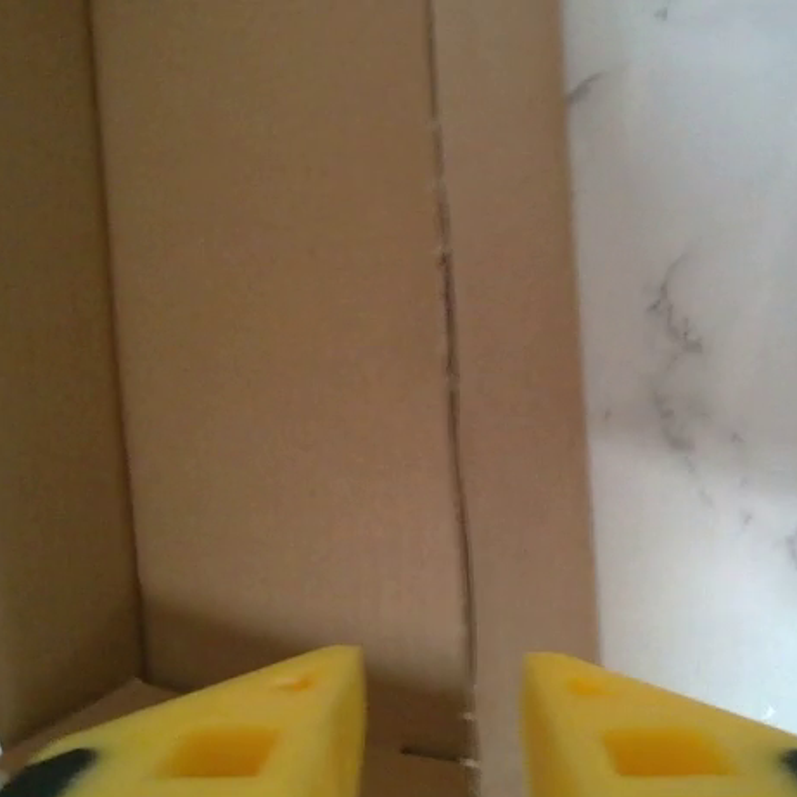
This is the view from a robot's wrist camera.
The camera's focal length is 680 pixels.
How far off are the gripper fingertips from the box at 284,346 in centimeters? A rough figure will do.
10 centimeters.
